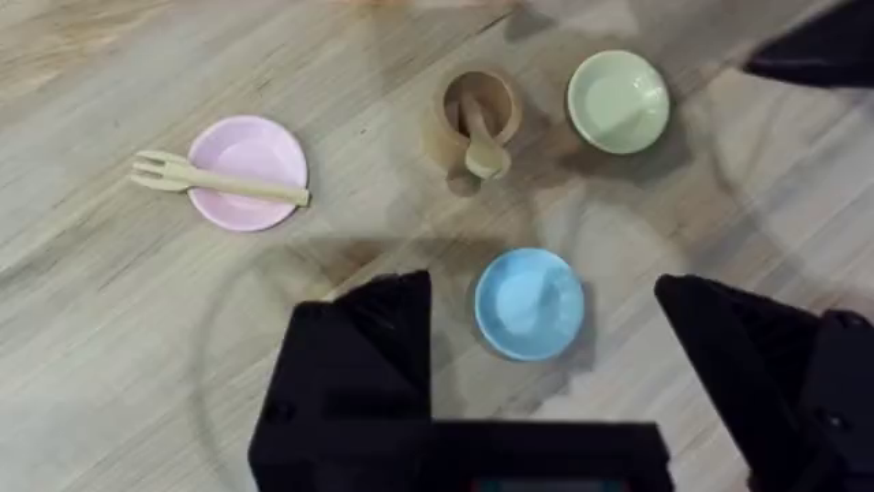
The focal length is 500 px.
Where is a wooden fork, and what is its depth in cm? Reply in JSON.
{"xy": [165, 172], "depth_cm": 32.1}
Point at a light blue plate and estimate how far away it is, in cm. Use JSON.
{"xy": [529, 302], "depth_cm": 35.8}
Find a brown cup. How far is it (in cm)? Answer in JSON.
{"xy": [481, 79], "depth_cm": 32.3}
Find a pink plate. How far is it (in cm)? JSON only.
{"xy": [243, 148], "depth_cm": 34.2}
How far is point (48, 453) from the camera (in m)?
0.315
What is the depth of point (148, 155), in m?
0.320
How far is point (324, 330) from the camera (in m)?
0.148
